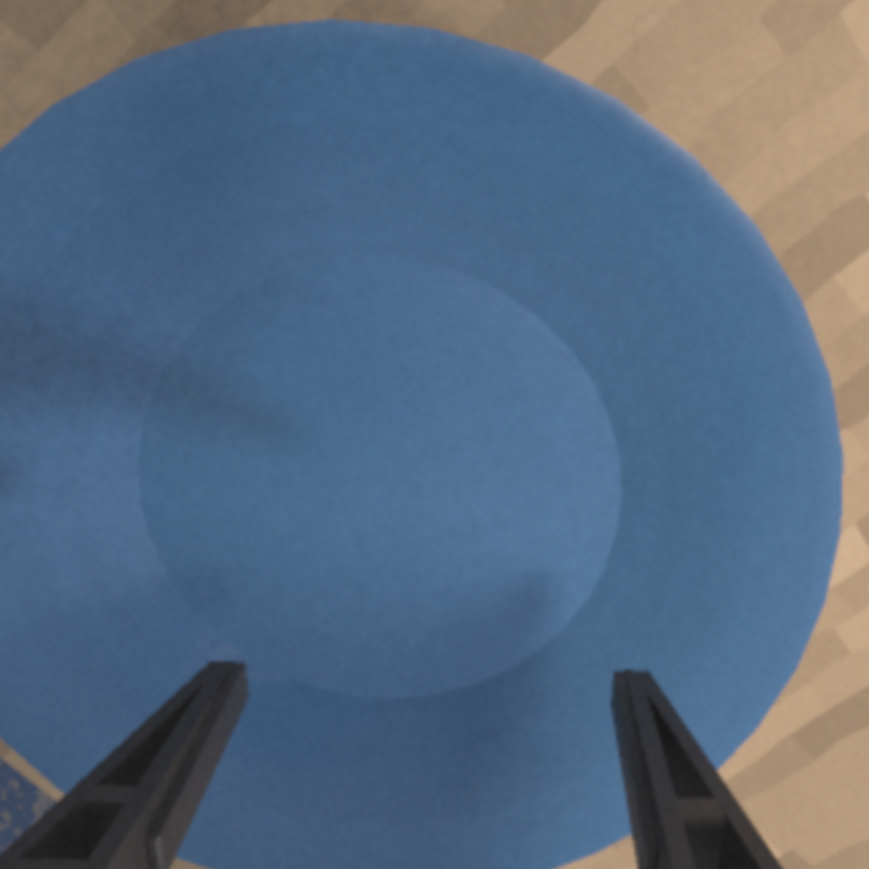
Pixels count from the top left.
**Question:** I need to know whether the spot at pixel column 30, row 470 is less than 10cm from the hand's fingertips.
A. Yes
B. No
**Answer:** A. Yes

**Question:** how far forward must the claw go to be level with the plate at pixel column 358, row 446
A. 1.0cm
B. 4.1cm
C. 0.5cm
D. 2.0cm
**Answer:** B. 4.1cm

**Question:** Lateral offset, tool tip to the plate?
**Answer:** left by 1.6cm

